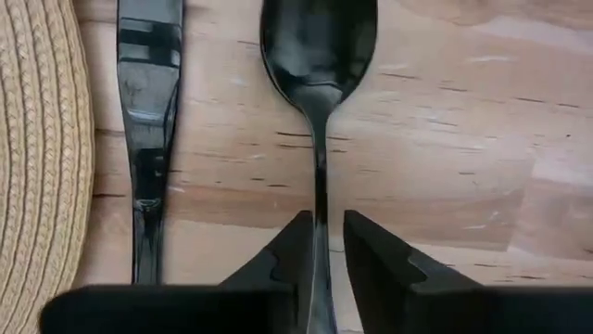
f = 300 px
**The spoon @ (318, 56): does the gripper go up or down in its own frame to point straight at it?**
up

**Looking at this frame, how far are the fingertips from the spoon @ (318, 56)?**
5.8cm

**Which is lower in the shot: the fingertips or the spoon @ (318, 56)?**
the fingertips

